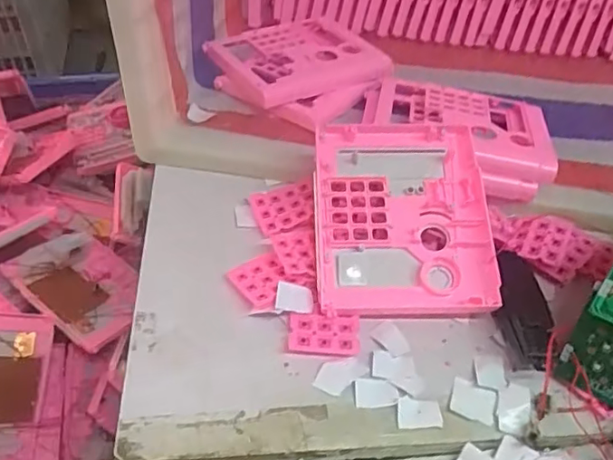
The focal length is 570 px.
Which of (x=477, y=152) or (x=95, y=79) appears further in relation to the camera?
(x=95, y=79)

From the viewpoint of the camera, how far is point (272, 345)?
40.7 centimetres

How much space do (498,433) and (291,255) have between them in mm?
192

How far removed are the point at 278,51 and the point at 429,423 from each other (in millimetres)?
414

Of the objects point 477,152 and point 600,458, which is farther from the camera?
point 477,152

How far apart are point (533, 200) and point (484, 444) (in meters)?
0.229

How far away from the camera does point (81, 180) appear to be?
0.876 metres

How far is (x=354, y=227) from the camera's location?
0.451 meters

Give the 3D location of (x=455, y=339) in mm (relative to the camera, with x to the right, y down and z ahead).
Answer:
(111, 81, 424)

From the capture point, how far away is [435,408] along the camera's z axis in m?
0.381

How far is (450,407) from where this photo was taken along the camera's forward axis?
1.253 ft

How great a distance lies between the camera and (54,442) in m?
0.667

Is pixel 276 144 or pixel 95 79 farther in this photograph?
pixel 95 79

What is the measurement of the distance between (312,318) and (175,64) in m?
0.280

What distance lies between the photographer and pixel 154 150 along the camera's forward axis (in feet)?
1.773

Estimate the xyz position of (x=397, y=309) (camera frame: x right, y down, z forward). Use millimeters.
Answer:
(68, 59, 421)

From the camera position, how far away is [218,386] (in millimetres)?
385

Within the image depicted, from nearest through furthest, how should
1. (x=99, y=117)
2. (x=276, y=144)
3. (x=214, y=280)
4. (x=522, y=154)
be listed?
(x=214, y=280) < (x=522, y=154) < (x=276, y=144) < (x=99, y=117)

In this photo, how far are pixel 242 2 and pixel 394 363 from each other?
0.489 meters

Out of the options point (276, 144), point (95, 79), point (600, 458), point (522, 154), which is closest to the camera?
point (600, 458)

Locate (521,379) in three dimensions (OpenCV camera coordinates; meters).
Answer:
(0.150, 0.105, 0.398)

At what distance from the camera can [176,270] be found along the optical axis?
0.453 metres

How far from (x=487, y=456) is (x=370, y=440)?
0.075 meters
